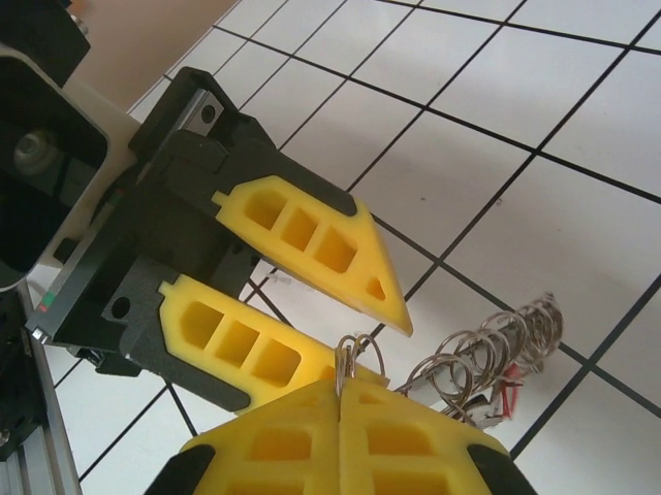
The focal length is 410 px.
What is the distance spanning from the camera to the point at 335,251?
12.0 centimetres

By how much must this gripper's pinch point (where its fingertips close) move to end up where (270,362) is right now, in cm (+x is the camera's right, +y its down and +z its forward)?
(-1.9, -0.4, 1.9)

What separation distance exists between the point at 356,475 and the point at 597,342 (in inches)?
7.99

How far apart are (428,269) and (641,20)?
233 mm

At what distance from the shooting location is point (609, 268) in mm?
221

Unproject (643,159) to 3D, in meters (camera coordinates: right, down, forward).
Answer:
(0.186, -0.055, 0.240)

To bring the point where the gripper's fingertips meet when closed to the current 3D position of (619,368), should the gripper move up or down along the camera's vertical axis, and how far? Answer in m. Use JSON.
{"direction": "down", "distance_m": 0.023}

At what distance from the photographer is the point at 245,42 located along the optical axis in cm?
51.7

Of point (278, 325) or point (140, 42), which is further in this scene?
point (140, 42)

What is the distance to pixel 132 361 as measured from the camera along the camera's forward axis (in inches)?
4.34

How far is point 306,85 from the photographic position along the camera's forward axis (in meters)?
0.42

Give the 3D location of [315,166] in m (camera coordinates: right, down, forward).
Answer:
(-0.013, -0.074, 0.356)

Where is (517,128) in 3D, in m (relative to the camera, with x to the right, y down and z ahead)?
(0.133, -0.087, 0.287)

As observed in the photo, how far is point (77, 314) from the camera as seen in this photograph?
0.12 metres

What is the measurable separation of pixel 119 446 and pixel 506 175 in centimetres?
34.5

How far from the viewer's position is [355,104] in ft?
1.22

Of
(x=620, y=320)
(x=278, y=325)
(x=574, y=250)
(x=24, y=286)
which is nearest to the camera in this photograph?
(x=278, y=325)

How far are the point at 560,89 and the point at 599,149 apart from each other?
6.0 cm

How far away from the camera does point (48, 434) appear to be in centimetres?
34.4

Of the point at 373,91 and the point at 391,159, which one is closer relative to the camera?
the point at 391,159

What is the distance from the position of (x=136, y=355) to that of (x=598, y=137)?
0.29 m

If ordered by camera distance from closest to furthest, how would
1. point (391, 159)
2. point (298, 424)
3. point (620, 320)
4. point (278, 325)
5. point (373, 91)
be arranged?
point (298, 424) < point (278, 325) < point (620, 320) < point (391, 159) < point (373, 91)

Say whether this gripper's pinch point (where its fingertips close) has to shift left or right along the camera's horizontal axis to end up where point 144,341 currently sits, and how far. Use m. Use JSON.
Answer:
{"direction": "left", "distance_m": 0.053}

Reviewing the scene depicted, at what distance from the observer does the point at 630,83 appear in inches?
10.46

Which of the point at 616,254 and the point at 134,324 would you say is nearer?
the point at 134,324

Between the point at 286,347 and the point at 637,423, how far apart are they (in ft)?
0.59

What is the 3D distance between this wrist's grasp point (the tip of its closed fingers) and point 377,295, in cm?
3.4
